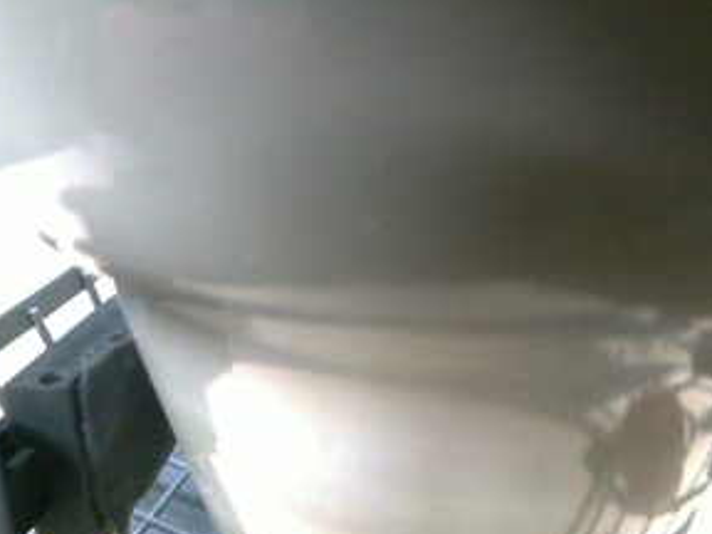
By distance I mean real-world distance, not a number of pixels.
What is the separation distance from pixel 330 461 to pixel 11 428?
3.9 cm

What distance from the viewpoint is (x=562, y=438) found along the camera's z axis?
5.8cm

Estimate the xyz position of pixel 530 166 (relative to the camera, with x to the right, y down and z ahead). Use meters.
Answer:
(0.014, -0.008, 0.042)

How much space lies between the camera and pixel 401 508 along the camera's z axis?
6.6cm

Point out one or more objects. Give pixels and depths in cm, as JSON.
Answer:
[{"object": "jug", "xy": [414, 268], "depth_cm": 4.8}]

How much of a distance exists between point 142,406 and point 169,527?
13.6 cm

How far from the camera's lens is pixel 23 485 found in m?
0.063

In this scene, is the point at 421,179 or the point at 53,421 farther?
the point at 53,421

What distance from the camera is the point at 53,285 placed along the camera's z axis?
0.179 meters

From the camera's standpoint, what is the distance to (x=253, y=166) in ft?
0.148

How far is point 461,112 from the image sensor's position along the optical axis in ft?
0.134

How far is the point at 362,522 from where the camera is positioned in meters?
0.069

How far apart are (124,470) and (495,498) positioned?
0.049 metres

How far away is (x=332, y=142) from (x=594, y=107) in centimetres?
2.0

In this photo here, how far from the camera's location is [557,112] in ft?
0.132

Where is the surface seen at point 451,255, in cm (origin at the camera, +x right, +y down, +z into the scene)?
(0.8, -0.1, 4.7)

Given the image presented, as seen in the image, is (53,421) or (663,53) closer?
(663,53)
